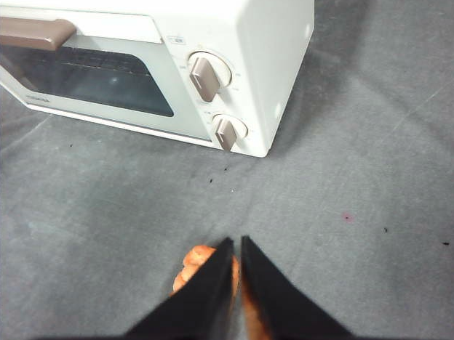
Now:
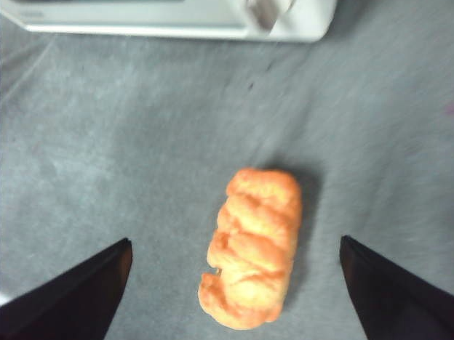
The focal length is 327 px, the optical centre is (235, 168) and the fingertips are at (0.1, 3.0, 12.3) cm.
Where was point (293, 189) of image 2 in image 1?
[234, 264]
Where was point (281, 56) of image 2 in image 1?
[235, 162]
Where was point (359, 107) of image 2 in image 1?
[285, 207]
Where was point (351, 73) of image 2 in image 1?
[282, 182]
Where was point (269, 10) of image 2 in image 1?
[230, 138]
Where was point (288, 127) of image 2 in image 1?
[235, 216]
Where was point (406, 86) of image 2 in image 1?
[317, 197]
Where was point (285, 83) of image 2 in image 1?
[236, 183]
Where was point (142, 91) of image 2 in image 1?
[122, 172]
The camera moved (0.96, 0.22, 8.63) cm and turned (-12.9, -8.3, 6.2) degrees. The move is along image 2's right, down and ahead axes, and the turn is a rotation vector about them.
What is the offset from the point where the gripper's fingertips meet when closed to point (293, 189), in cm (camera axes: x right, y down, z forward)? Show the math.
Match in image 1: (234, 264)
Lens distortion: small
Corrected for the turn = (234, 264) rotated by (12.9, 8.3, -6.2) degrees = (287, 185)
Parallax in x = 287 − 293 = -6 px, too small to triangulate
Depth by eye ≈ 21.9 cm
Right of the camera = (x − centre x) × depth ÷ focal length = (293 − 235) × 21.9 ÷ 327 = 3.9 cm
Down from the camera = (y − centre y) × depth ÷ focal length = (189 − 168) × 21.9 ÷ 327 = 1.4 cm
Offset = (right, down, depth) − fingertips = (3.9, 1.4, 21.9) − (0.1, 3.0, 12.3) = (3.8, -1.6, 9.6) cm
Would the fingertips close on that exact spot? no
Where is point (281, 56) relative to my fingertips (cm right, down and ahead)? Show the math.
Match in image 1: (235, 162)
Lens distortion: small
Corrected for the turn = (235, 162) rotated by (12.9, 8.3, -6.2) degrees = (279, 84)
Parallax in y = 84 − 56 = 28 px
Pixels from centre = 84 − 168 = -84 px
Depth = (focal length × move down − pixels from centre × move ahead) ÷ parallax = (327 × 0.22 − (-84) × 8.63) ÷ 28 = (71.94 − (-724.92)) ÷ 28 = 796.86 ÷ 28 = 28.5 cm
Right of the camera = (x − centre x) × depth ÷ focal length = (281 − 235) × 28.5 ÷ 327 = 4.0 cm
Down from the camera = (y − centre y) × depth ÷ focal length = (56 − 168) × 28.5 ÷ 327 = -9.8 cm
Offset = (right, down, depth) − fingertips = (4.0, -9.8, 28.5) − (0.1, 3.0, 12.3) = (3.9, -12.8, 16.2) cm
Would the fingertips close on that exact spot? no
